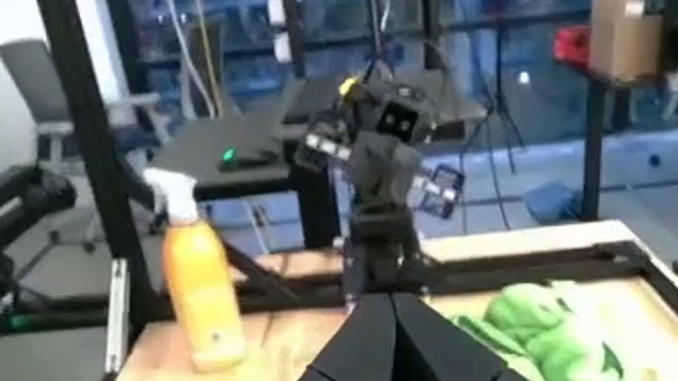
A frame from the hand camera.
(1) Distance of the surface at (79,246) from the lens, in m?
Solution: 3.37 m
(2) Tell me whether the surface at (145,374) is closer to the camera than the surface at (45,146). Return a boolean.
Solution: true
(3) How far back from the surface at (636,68) is the surface at (634,166) along the optical axis, in m?
Solution: 0.93 m
(4) The surface at (634,166) is how far from the surface at (636,68), in m?
Solution: 1.11 m
(5) The surface at (152,73) is how far from the camera, in m?
Solution: 3.82 m
(6) Depth estimate for the surface at (645,68), please. In m, please.
Solution: 2.43 m
(7) What is the true 3D distance from the surface at (79,246) to the surface at (645,68), in m?
Solution: 3.07 m
(8) How far off is the surface at (145,374) from the surface at (152,73), in m?
Solution: 3.38 m
